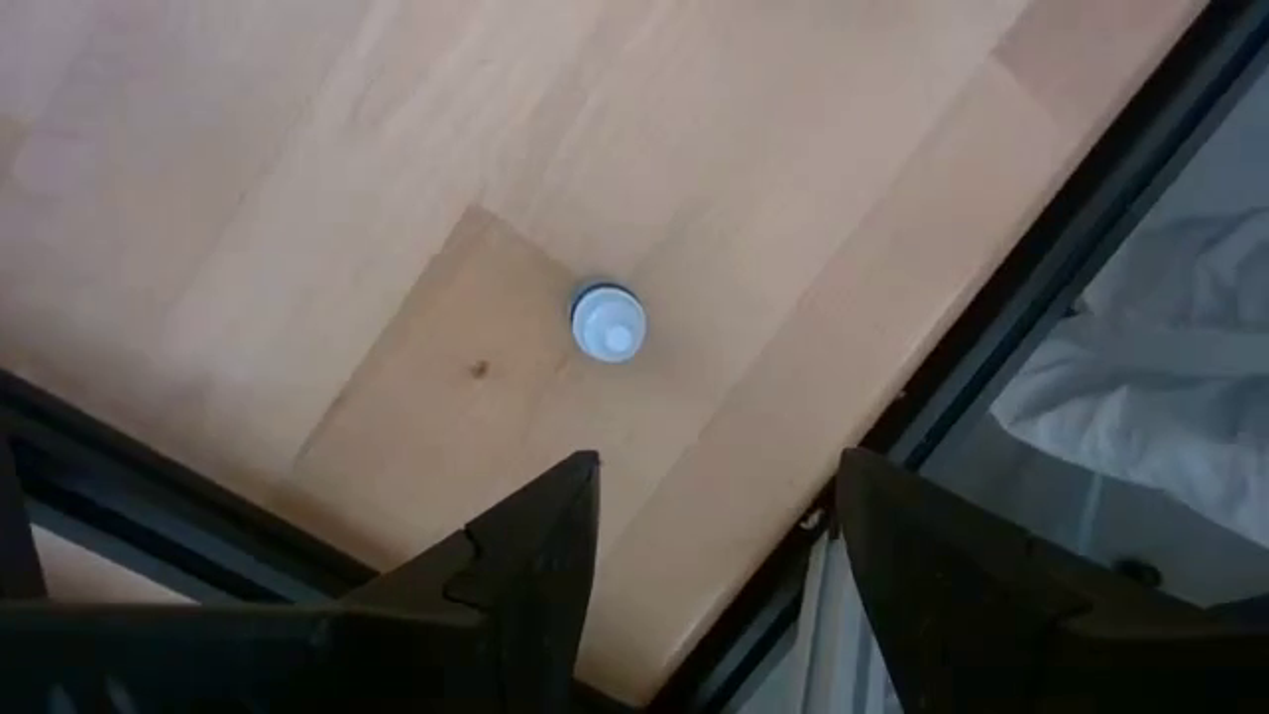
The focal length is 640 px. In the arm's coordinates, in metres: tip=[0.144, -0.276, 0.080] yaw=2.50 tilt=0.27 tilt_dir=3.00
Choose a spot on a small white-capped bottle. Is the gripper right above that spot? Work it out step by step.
Small white-capped bottle: pixel (609, 326)
Where the gripper would land: (604, 364)
Offset right in the picture ≈ -0.005 m
Offset up in the picture ≈ 0.018 m
Picture right, in the arm's axes = (cos(yaw), sin(yaw)) = (cos(2.50), sin(2.50)) = (-0.801, 0.598)
Picture up, in the arm's axes = (-sin(yaw), cos(yaw)) = (-0.598, -0.801)
Move = offset right × picture right + offset up × picture up = -0.005 × (-0.801, 0.598) + 0.018 × (-0.598, -0.801) = (-0.007, -0.017) m
Target = tip + move = (0.144, -0.276) + (-0.007, -0.017) = (0.137, -0.293) m
Distance to move = √((-0.007)² + (-0.017)²) = 0.018 m
Lined up (within 0.02 m)? 0.018 < 0.02, so yes
